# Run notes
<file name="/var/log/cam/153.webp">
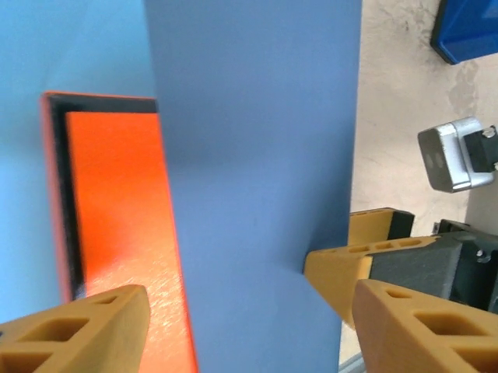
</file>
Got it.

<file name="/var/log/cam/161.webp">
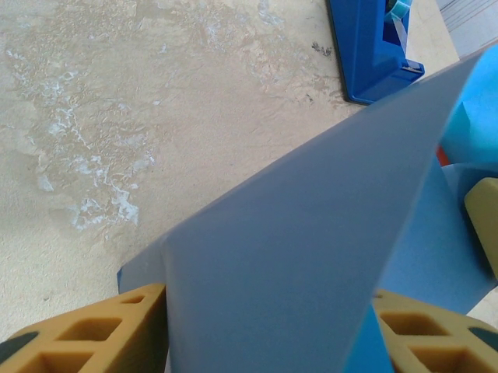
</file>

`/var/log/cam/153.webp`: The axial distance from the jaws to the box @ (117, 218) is twenty millimetres.
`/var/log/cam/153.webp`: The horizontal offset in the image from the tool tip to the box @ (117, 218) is forty-six millimetres left.
